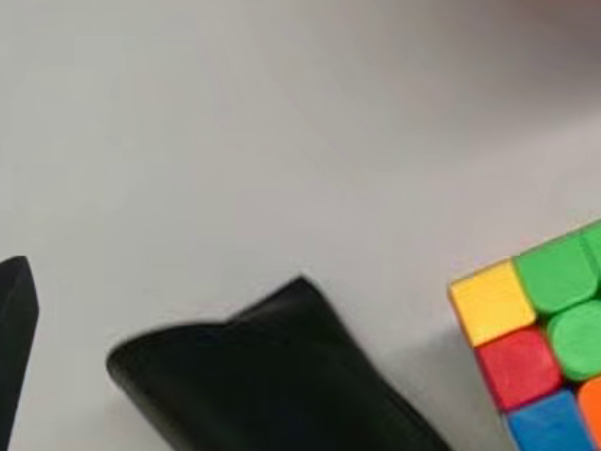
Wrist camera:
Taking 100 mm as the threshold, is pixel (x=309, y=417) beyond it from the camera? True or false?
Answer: true
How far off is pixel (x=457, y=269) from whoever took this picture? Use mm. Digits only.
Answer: 301
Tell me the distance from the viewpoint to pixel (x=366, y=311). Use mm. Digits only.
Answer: 305
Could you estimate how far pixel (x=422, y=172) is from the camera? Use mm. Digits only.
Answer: 314
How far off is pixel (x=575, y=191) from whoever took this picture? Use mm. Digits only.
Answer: 299
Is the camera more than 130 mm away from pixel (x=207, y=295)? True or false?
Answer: true
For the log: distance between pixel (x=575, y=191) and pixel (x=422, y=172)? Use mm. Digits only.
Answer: 50
